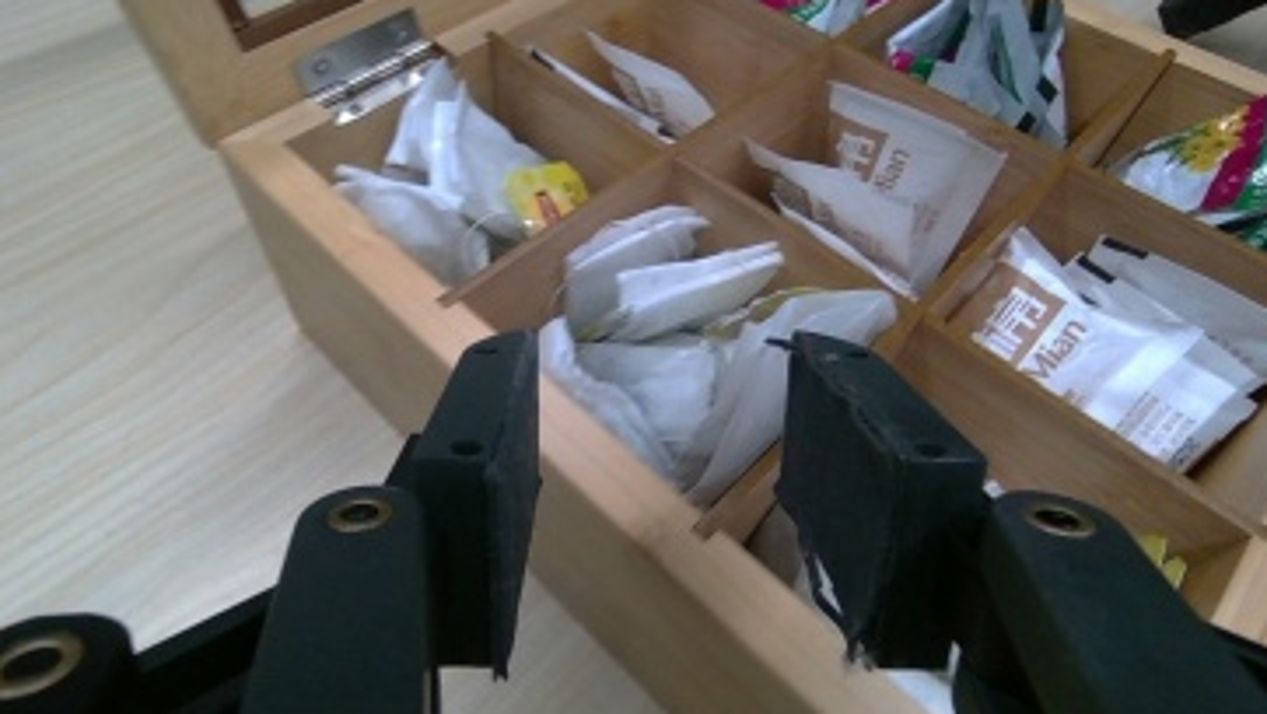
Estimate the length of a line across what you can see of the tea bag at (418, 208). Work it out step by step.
Real size ≈ 1.4 cm
Opposite edges: (394, 235), (434, 191)
Size in the image = sqrt((434 - 394)^2 + (235 - 191)^2) = 59 px
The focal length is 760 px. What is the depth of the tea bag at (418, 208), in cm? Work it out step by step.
Distance = focal length * real size / size in the image = 760 * 1.4 / 59 = 18.0 cm
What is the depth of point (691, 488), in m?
0.15
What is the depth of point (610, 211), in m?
0.18
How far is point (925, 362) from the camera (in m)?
0.17
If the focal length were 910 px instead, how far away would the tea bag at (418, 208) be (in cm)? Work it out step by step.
Distance = focal length * real size / size in the image = 910 * 1.4 / 59 = 21.6 cm
